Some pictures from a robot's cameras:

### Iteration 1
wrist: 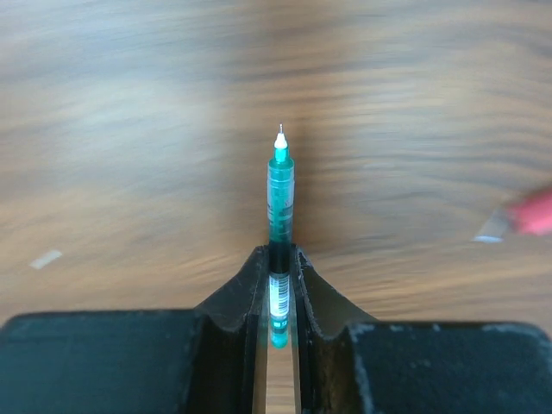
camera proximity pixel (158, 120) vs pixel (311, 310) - pixel (311, 310)
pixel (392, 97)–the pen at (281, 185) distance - 5 cm

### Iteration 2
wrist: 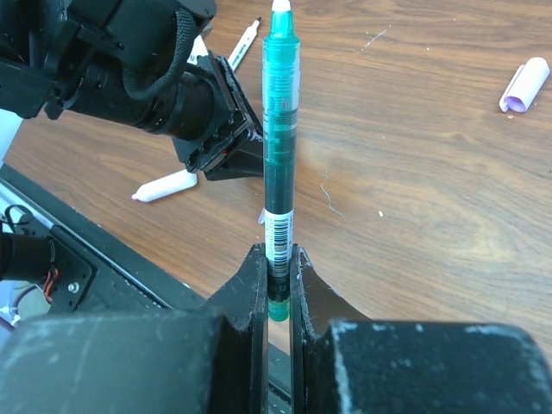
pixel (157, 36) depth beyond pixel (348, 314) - 12 cm
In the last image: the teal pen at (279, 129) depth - 9 cm
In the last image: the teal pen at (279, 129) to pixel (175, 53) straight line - 15 cm

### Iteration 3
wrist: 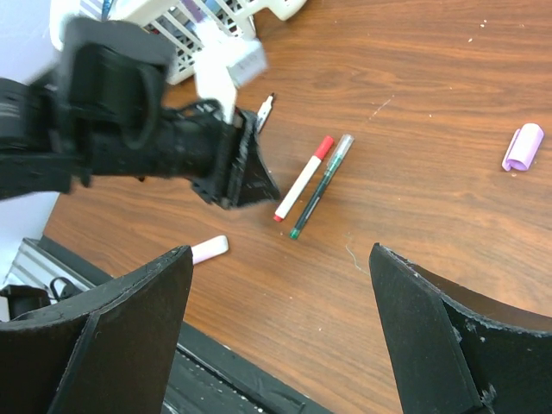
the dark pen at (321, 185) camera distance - 41 cm
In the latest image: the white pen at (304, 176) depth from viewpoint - 42 cm

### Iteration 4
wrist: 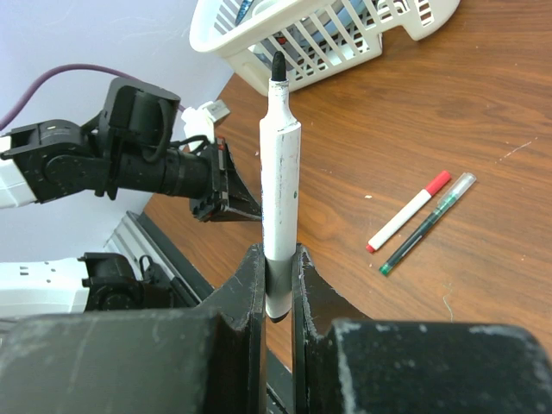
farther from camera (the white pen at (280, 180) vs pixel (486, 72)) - pixel (486, 72)

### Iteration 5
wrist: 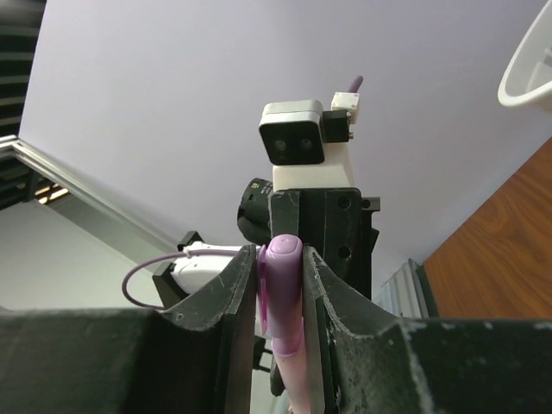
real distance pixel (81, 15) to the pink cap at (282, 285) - 77 cm
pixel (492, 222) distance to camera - 56 cm
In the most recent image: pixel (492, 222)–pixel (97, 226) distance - 440 cm
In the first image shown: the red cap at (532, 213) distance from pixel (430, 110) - 6 cm
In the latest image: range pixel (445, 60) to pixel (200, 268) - 52 cm
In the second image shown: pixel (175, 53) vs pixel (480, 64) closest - pixel (175, 53)
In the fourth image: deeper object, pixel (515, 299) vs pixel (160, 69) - pixel (160, 69)
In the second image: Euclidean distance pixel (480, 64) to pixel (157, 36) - 29 cm
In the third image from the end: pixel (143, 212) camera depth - 55 cm
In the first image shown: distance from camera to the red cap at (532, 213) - 14 cm
